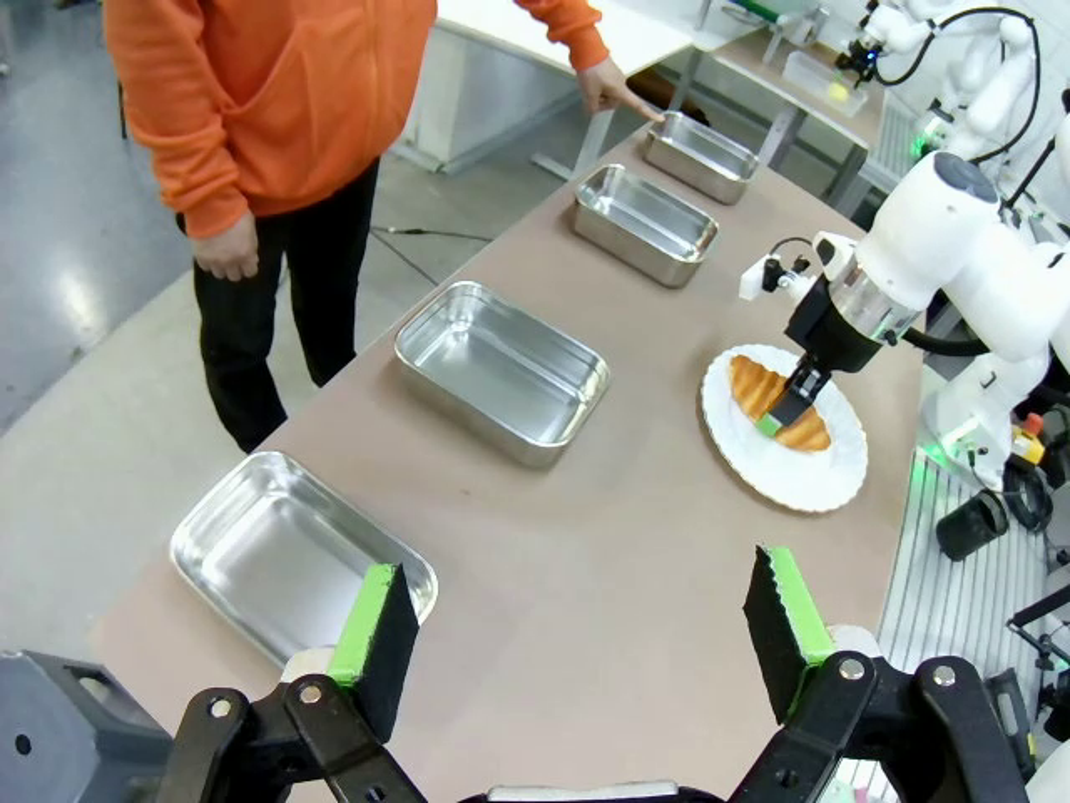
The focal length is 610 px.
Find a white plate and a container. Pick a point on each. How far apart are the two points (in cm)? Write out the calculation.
White plate: pixel (805, 480), depth ~ 60.7 cm
Container: pixel (647, 246), depth ~ 70.3 cm
Offset across the image ~ 31.3 cm
Depth offset = 70.3 - 60.7 = 9.6 cm
Total distance = sqrt(offset across the image**2 + depth offset**2) = sqrt(31.3**2 + 9.6**2) = 32.7 cm
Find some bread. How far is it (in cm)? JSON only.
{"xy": [756, 385], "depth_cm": 64.6}
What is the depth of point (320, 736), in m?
0.089
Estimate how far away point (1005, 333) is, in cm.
41.7
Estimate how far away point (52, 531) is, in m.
1.165
